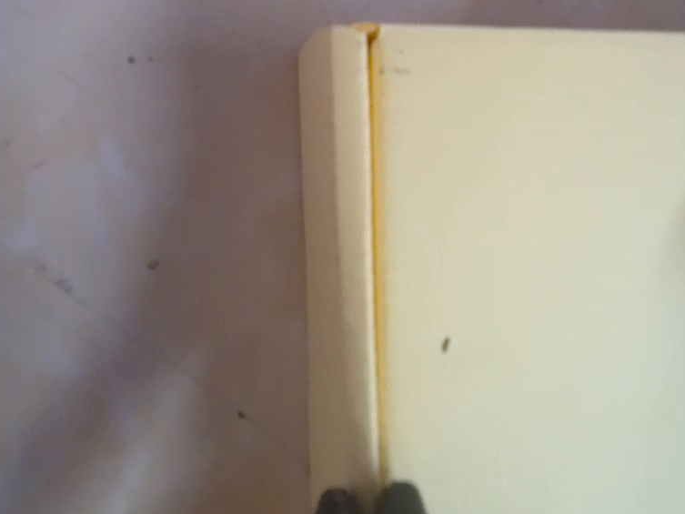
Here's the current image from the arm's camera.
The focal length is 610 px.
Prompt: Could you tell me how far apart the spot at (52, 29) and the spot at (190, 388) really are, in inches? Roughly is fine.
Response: 3

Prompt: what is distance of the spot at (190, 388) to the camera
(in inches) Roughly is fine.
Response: 5

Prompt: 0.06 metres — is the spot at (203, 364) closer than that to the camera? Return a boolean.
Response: false

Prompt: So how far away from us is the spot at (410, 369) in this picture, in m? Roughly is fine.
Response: 0.10

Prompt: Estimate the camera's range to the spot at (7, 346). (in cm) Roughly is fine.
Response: 12

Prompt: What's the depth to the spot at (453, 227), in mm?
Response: 95

